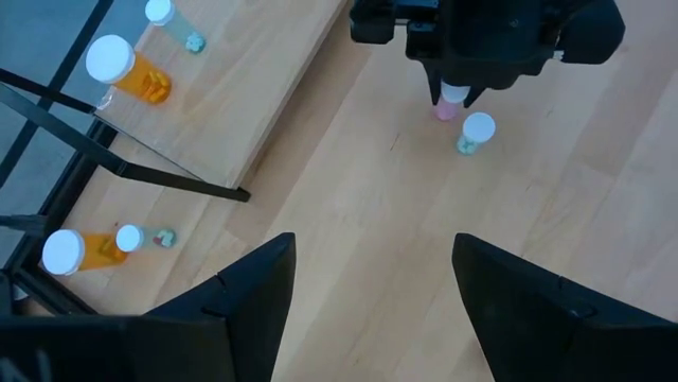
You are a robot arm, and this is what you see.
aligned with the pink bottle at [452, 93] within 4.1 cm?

no

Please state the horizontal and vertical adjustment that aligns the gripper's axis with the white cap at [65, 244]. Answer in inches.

11.5 in to the left, then 4.3 in down

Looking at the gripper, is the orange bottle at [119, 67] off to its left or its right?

left

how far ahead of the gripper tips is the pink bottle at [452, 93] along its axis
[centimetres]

approximately 21.9 cm

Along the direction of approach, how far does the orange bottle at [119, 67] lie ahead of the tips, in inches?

approximately 9.3 in

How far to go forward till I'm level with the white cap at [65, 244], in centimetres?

approximately 20.9 cm

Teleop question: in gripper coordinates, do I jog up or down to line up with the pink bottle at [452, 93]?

up

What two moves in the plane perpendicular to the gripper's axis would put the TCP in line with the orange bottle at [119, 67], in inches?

8.5 in to the left, then 2.3 in up

